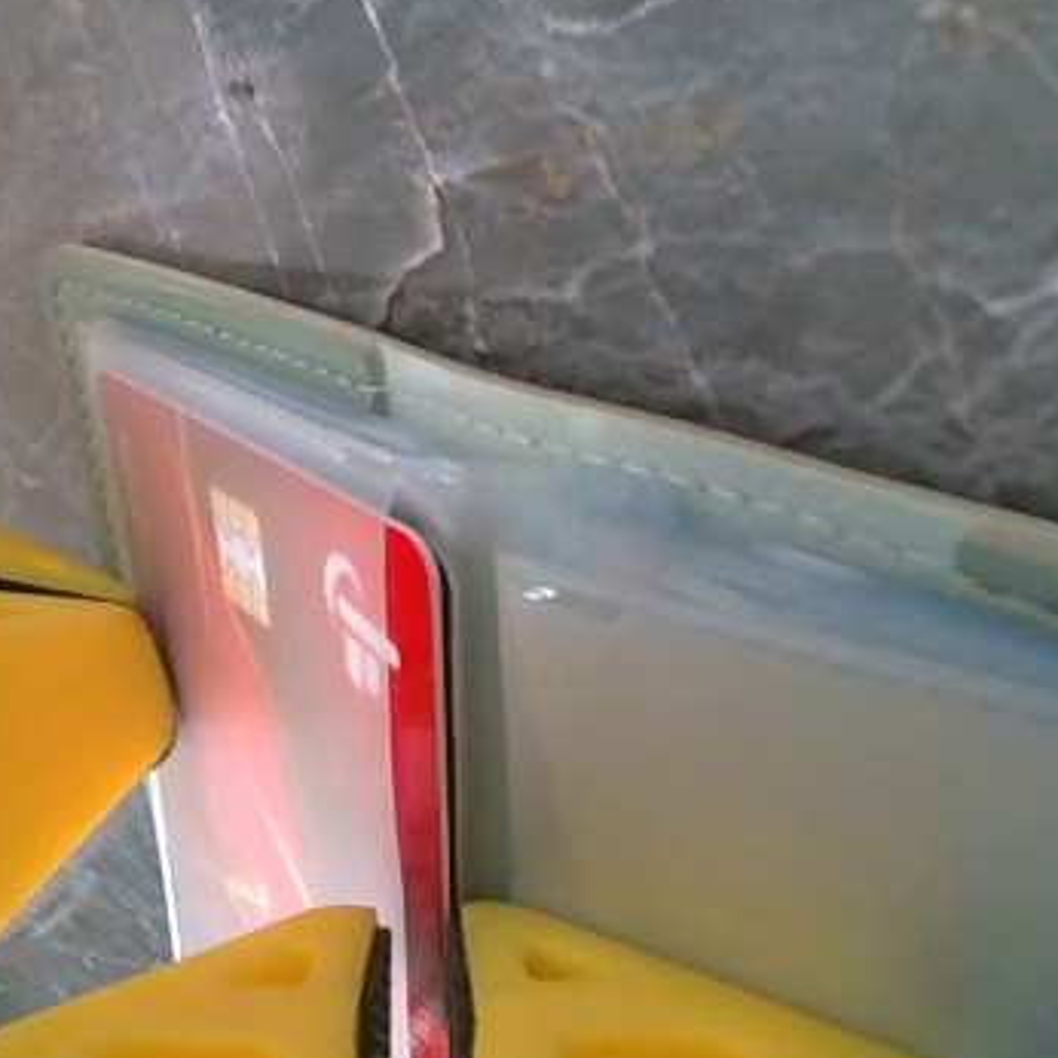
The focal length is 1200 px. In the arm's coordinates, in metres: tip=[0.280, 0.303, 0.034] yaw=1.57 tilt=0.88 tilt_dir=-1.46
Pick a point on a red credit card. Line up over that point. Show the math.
Red credit card: at (288, 594)
Where the gripper would land: (451, 932)
Error right in the picture ≈ -0.024 m
Error up in the picture ≈ 0.019 m
Picture right, in the arm's axes = (cos(yaw), sin(yaw)) = (cos(1.57), sin(1.57)) = (0.001, 1.000)
Picture up, in the arm's axes = (-sin(yaw), cos(yaw)) = (-1.000, 0.001)
Move = error right * picture right + error up * picture up = -0.024 * (0.001, 1.000) + 0.019 * (-1.000, 0.001) = (-0.019, -0.024) m
Goal = tip + move = (0.280, 0.303) + (-0.019, -0.024) = (0.261, 0.279) m
Length of the move = sqrt((-0.019)^2 + (-0.024)^2) = 0.031 m
Already lined up (within 0.02 m)? 0.031 >= 0.02, so no
